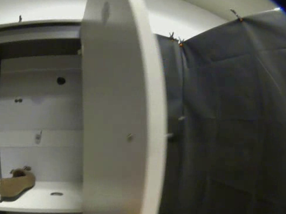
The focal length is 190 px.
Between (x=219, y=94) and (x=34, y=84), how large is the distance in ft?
2.86

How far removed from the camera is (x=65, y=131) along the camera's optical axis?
2.254 feet

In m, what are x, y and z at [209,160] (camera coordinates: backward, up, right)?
(-0.948, -0.285, 0.372)

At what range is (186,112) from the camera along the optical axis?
109.3 centimetres

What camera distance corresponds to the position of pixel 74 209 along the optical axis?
0.41 metres

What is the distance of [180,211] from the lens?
93.7 centimetres

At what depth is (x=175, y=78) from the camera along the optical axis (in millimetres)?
1109

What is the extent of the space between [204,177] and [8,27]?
1141 mm

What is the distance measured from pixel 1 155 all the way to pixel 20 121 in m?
0.18

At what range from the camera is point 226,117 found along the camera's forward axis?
36.00 inches

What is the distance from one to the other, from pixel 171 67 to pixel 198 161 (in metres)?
0.61

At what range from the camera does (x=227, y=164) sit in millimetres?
850

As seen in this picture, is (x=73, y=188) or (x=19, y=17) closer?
(x=73, y=188)

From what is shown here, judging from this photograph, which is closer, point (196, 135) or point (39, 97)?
point (39, 97)

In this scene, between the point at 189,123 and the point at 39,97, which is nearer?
the point at 39,97

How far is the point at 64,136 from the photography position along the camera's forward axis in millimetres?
681

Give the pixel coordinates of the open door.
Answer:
[120,112]

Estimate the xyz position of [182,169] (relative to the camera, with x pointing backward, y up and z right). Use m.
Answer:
(-1.013, -0.375, 0.235)
